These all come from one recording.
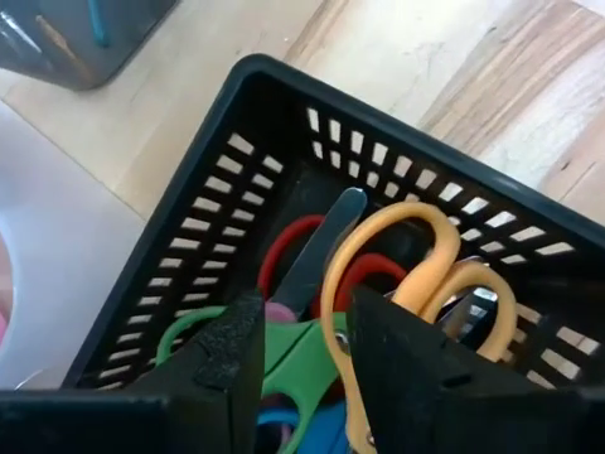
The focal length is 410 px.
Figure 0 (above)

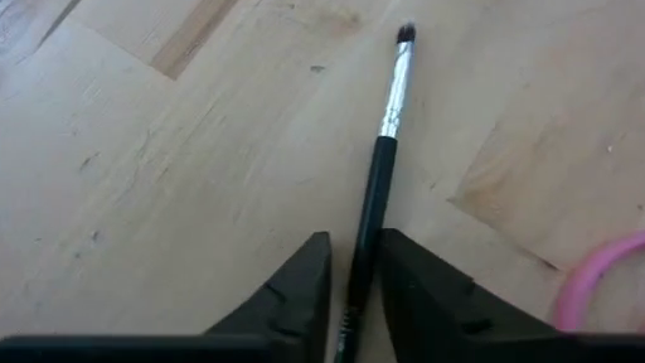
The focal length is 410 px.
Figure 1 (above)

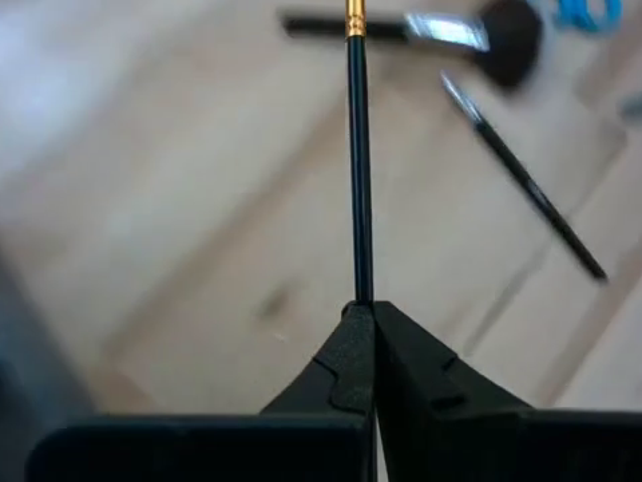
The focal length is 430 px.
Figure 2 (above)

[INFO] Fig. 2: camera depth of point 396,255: 21.2cm
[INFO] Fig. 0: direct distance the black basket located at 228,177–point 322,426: 7.7cm
